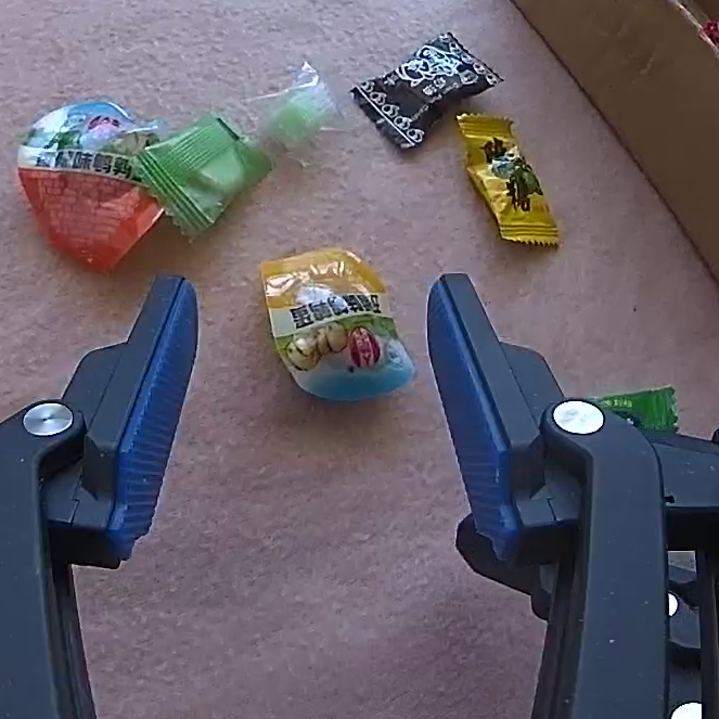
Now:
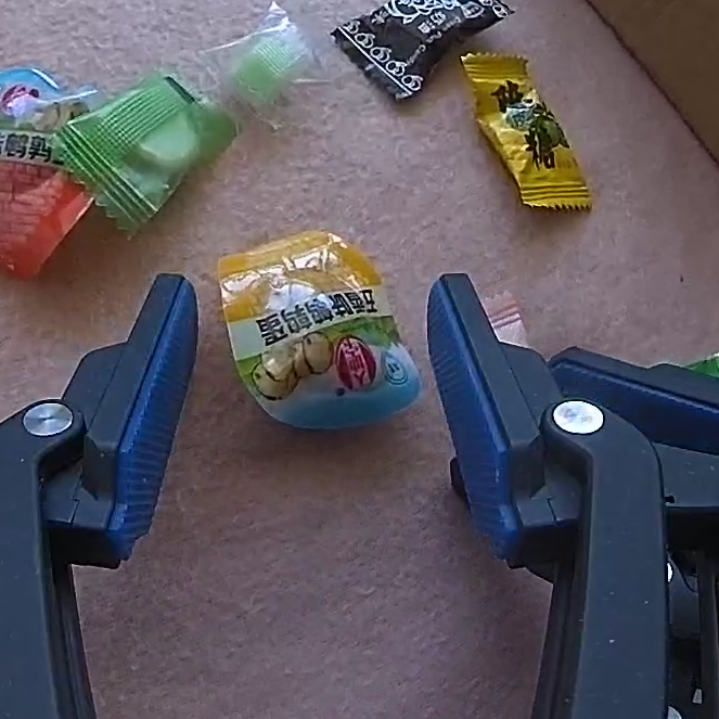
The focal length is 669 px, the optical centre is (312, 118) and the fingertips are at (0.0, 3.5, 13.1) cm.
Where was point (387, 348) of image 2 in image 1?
[388, 341]
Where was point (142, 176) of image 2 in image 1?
[201, 195]
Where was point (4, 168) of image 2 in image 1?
[92, 181]
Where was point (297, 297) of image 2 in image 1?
[321, 295]
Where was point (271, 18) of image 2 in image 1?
[304, 76]
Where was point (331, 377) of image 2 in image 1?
[345, 357]
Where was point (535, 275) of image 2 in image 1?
[508, 298]
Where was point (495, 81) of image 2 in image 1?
[484, 138]
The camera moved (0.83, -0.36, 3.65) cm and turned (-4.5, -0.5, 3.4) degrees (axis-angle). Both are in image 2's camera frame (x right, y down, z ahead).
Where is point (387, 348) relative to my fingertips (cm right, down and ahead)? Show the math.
Same point in image 1: (388, 341)
Lens distortion: small
With the camera's turn undone = (388, 341) rotated by (4.5, 0.5, -3.4) degrees = (403, 279)
Disparity in y = 279 - 348 = -69 px
Pixels from centre = 279 - 118 = 161 px
Depth = (focal length · move down - pixels from centre · move ahead) / disparity = (669 · (-0.36) - 161 · 3.65) / (-69) = (-240.84 - 587.65) / (-69) = -828.49 / (-69) = 12.0 cm
Right of the camera ≈ 1.4 cm
Down from the camera ≈ 4.3 cm
Offset = (right, down, depth) - fingertips = (1.4, 4.3, 12.0) - (0.0, 3.5, 13.1) = (1.4, 0.8, -1.1) cm
Between the fingers? yes
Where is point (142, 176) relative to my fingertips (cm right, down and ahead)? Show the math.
Same point in image 1: (201, 195)
Lens distortion: small
With the camera's turn undone = (201, 195) rotated by (4.5, 0.5, -3.4) degrees = (211, 148)
Disparity in x = 211 - 142 = 69 px
Pixels from centre = 211 - 312 = -101 px
Depth = (focal length · move right - pixels from centre · move ahead) / disparity = (669 · 0.83 - (-101) · 3.65) / 69 = (555.27 - (-368.65)) / 69 = 923.92 / 69 = 13.4 cm
Right of the camera = (x - centre x) · depth / focal length = (142 - 312) · 13.4 / 669 = -3.4 cm
Down from the camera = (y - centre y) · depth / focal length = (176 - 118) · 13.4 / 669 = 1.2 cm
Offset = (right, down, depth) - fingertips = (-3.4, 1.2, 13.4) - (0.0, 3.5, 13.1) = (-3.4, -2.3, 0.3) cm
Between the fingers? no
